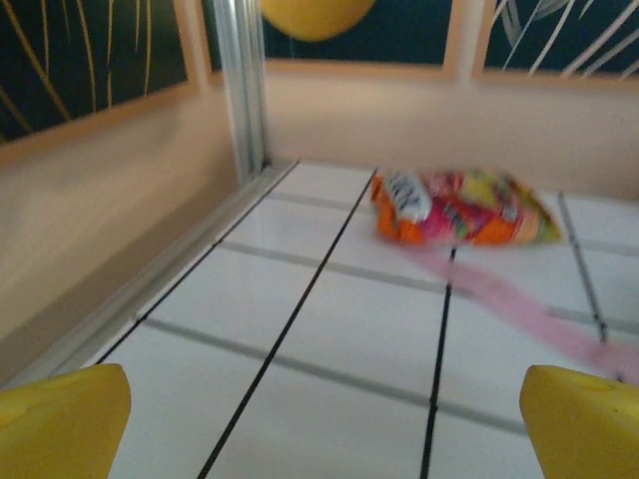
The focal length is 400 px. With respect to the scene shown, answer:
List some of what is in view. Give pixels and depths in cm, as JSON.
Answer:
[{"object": "red-and-yellow snack packet", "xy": [464, 208], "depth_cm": 33.2}, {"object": "pink strap", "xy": [509, 299], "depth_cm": 28.6}]

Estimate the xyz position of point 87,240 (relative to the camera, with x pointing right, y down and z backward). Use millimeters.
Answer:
(-192, -1, -326)

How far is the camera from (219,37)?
1.488 feet

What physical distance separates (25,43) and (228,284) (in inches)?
8.41

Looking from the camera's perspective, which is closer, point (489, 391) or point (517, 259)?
point (489, 391)

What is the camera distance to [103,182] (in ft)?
1.099

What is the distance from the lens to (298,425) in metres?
0.208

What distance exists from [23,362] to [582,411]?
343 mm

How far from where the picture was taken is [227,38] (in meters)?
0.457

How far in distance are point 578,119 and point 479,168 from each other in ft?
0.350

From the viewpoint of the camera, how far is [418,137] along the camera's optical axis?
0.471 metres

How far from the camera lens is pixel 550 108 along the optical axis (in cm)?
41.1

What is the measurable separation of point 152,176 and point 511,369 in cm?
34.8

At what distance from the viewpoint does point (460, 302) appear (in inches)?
11.17

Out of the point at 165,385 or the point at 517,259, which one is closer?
the point at 165,385

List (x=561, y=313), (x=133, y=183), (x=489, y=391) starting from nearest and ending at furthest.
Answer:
(x=489, y=391) < (x=561, y=313) < (x=133, y=183)

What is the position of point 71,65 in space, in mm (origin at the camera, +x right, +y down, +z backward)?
(-186, -133, -295)

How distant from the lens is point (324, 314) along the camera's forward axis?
276 mm
